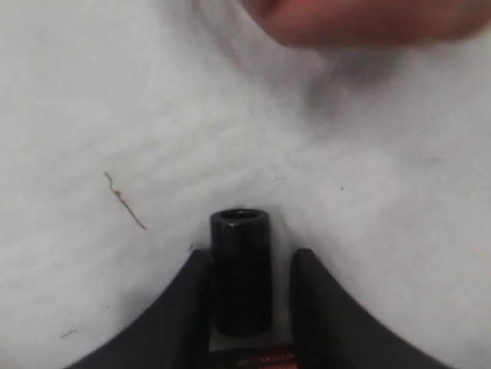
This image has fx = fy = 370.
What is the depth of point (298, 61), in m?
0.109
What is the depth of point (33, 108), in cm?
11.3
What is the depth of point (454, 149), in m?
0.111
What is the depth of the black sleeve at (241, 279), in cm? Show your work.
Actual span: about 3.5 cm
Edges: (240, 208), (243, 336)
Span in pixels = sqrt((243 - 240)^2 + (336 - 208)^2) = 128 px
Distance = focal length * actual span / span in pixels = 370 * 3.5 / 128 = 10.1 cm
